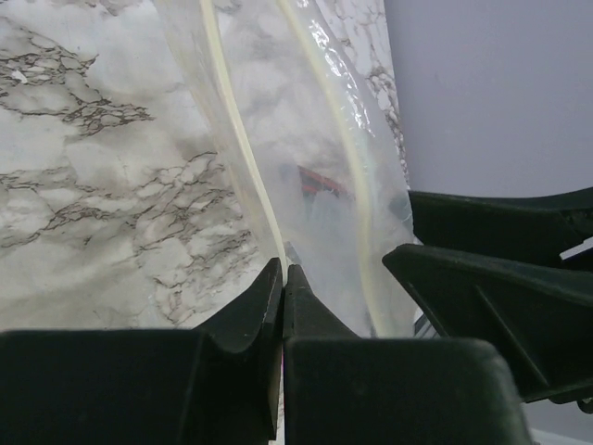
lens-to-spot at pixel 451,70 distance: 68.3 centimetres.
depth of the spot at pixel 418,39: 70.7 centimetres.
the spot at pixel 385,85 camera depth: 68.4 centimetres.
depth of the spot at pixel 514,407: 3.0 centimetres.
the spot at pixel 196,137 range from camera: 33.6 centimetres.
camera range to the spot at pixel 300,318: 8.6 centimetres.
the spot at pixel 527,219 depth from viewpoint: 17.8 centimetres.
